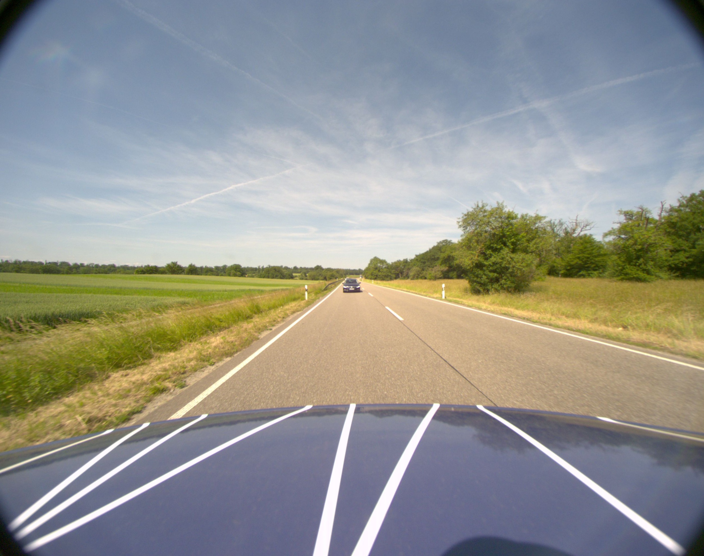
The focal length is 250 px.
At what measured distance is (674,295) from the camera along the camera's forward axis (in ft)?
54.8

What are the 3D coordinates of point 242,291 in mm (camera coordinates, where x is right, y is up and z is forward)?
(-18419, -1837, 41065)

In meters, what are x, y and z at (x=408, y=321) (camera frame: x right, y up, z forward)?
(2.03, -1.51, 9.07)

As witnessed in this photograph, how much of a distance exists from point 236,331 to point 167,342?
7.94 ft

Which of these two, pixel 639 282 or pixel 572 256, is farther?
pixel 572 256

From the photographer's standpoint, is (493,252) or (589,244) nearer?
(493,252)

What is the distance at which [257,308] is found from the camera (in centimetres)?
1191

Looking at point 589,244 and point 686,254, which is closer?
point 686,254

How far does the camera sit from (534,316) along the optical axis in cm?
1068

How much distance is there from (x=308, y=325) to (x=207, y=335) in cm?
312

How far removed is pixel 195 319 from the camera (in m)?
7.67

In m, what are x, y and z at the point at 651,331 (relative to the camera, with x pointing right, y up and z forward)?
(8.19, -1.39, 6.80)

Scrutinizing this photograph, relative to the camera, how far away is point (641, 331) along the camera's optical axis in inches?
274

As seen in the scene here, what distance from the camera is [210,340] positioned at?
283 inches

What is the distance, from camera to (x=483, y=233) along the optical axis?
21.7 metres

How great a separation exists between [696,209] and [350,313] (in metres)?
62.4

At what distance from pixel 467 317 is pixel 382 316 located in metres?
3.42

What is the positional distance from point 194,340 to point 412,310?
9045mm

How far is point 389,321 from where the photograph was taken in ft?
30.4

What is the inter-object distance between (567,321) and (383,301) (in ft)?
31.2

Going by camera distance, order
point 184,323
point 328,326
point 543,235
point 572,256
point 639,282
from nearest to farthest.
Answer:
1. point 184,323
2. point 328,326
3. point 543,235
4. point 639,282
5. point 572,256

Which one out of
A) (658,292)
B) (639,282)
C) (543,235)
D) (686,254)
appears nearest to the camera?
(658,292)

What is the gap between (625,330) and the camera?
24.0 ft
